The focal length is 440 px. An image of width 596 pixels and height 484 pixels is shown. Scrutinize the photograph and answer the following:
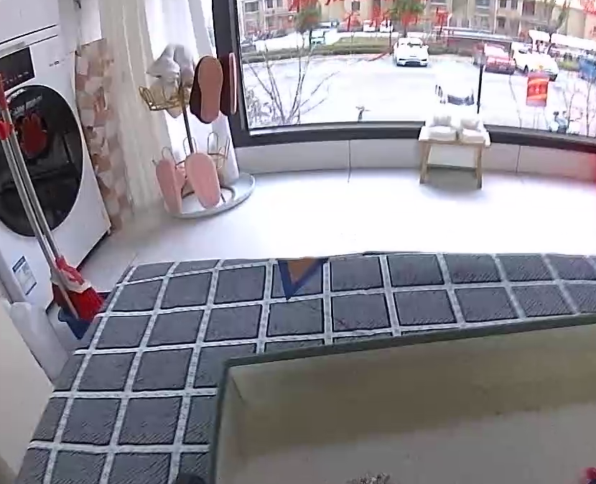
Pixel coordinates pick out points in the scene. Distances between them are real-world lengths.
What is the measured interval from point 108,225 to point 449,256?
1.632m

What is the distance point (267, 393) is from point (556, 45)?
194.7cm

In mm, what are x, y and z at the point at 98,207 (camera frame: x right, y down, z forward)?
(-789, -170, 1628)

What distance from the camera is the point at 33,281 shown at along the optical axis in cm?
123.8

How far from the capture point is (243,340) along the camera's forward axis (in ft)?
0.918

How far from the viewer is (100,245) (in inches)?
65.54

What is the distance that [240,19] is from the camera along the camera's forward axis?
1.727 meters

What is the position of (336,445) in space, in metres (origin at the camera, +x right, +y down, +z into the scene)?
(0.017, 0.098, 0.199)

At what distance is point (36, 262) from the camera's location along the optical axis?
4.144ft

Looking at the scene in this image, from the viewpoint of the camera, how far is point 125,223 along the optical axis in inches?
70.18

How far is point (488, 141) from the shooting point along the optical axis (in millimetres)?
1603

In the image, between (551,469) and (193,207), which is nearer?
(551,469)

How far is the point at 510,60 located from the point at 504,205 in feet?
2.215

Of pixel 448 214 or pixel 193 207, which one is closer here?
pixel 448 214

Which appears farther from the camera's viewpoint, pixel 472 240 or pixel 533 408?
pixel 472 240

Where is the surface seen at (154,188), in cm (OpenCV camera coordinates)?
(-61.2, -24.8, 182.4)

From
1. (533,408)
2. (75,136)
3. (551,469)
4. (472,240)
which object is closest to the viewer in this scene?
(551,469)

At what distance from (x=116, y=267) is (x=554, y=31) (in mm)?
1936

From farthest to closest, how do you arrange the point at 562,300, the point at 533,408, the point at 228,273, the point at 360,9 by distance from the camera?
the point at 360,9 → the point at 228,273 → the point at 562,300 → the point at 533,408

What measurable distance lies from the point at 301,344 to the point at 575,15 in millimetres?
1935

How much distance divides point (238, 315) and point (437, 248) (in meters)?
1.133

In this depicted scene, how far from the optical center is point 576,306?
0.858 ft

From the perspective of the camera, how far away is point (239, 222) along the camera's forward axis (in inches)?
63.84
